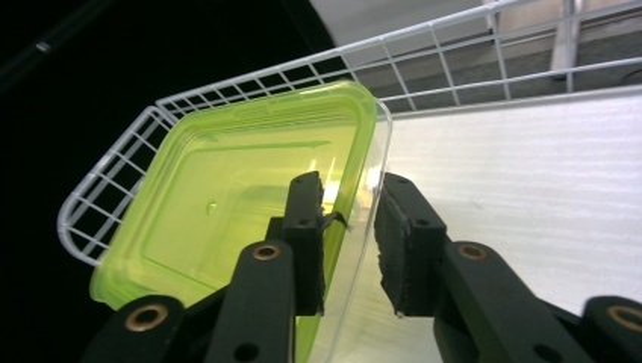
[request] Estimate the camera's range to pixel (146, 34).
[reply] approximately 42.9 inches
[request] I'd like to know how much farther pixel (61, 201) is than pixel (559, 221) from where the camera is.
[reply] approximately 33.9 inches
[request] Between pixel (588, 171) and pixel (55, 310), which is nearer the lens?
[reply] pixel (588, 171)
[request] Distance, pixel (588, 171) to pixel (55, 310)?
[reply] approximately 52.2 inches
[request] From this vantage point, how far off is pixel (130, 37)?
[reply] approximately 41.7 inches
